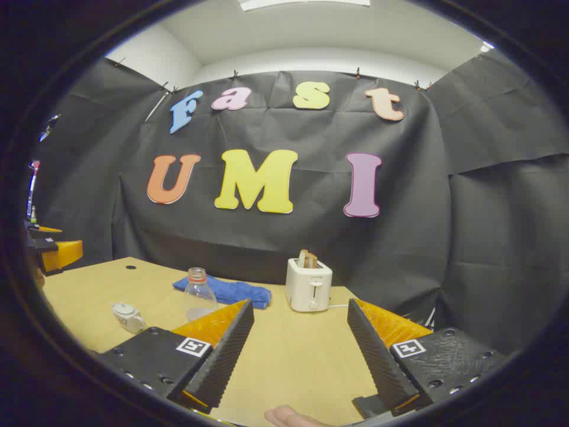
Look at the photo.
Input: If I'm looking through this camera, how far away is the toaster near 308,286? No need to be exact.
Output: 555 mm.
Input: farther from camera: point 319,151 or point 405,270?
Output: Point 319,151.
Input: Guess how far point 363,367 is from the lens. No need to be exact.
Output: 254 mm.
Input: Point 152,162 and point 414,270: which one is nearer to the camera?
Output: Point 414,270.
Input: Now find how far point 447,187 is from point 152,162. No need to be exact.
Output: 1487 mm.
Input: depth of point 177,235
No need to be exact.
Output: 827 mm.
